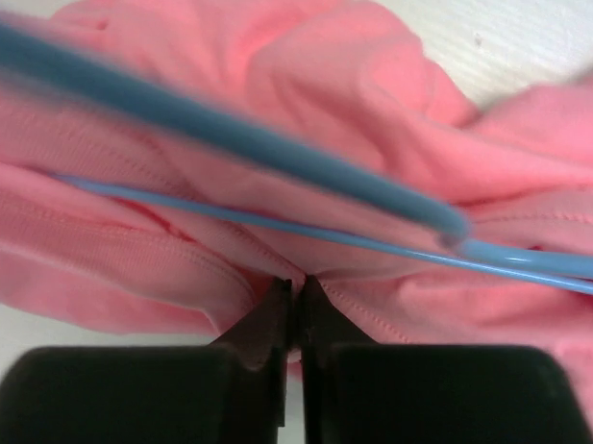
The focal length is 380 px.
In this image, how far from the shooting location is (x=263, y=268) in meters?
0.138

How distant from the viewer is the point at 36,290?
0.471 ft

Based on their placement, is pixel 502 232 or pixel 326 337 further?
pixel 502 232

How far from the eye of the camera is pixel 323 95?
0.126 metres

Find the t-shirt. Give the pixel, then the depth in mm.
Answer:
[370, 77], 124 mm

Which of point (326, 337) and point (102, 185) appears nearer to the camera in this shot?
point (326, 337)

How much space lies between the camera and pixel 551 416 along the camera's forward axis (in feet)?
0.100

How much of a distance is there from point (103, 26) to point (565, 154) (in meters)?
0.175

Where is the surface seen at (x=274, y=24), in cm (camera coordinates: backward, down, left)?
(-13.7, -7.1, 0.8)

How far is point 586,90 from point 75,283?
203 mm

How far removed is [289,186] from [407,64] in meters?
0.059

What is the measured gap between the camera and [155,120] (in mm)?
132

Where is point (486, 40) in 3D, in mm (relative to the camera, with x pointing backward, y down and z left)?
(-150, -72, -75)

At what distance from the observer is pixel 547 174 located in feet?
0.412

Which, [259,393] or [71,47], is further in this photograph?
[71,47]

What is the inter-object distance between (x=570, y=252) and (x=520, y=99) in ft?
0.189

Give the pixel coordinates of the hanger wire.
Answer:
(275, 224)

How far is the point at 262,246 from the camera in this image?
0.452 feet

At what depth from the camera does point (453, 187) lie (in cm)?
12.9
